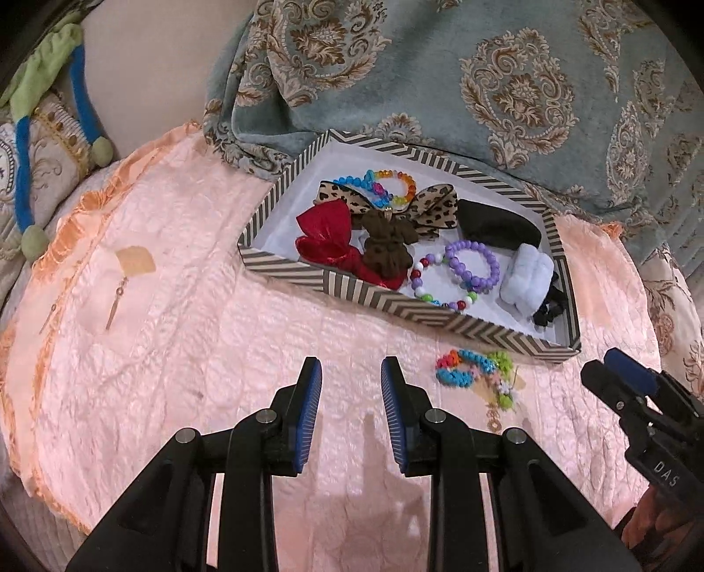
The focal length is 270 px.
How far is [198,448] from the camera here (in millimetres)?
61

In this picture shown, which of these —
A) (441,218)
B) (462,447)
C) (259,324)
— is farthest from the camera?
(441,218)

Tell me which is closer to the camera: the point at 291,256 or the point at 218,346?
the point at 218,346

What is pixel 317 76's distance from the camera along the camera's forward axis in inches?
11.15

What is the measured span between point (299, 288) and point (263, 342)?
56 mm

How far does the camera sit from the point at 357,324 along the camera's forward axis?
21.1 cm

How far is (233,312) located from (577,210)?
49.2 centimetres

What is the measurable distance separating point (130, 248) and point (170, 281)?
0.090 metres

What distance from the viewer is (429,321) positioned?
0.693 feet

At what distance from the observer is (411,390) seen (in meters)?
0.094

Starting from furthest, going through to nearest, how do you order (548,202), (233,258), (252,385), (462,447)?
(548,202)
(233,258)
(252,385)
(462,447)

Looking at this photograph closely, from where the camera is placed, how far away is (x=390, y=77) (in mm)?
274

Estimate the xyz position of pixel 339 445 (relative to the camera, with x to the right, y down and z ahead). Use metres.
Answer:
(-0.008, 0.100, 0.160)

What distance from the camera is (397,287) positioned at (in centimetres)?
22.8

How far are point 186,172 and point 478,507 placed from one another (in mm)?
428

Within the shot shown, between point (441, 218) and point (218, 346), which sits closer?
point (218, 346)

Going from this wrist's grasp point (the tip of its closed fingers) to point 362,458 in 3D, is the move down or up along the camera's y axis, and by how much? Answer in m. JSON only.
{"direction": "down", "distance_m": 0.073}

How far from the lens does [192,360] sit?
6.71 inches

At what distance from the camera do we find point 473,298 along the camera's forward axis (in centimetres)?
23.4

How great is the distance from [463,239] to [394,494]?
255 mm

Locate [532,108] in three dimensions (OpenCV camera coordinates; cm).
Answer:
(27.1, -28.0, 26.6)

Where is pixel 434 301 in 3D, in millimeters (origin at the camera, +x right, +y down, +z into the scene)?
(72, 5, 230)

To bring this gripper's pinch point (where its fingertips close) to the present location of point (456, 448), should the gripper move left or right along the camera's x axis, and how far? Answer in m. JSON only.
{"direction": "right", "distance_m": 0.029}

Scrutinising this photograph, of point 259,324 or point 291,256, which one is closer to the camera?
point 259,324

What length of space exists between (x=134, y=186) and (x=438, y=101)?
0.439m

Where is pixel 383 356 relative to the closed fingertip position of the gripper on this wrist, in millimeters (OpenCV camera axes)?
(24, 11, 69)

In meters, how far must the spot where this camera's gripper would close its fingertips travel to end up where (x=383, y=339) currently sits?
0.079
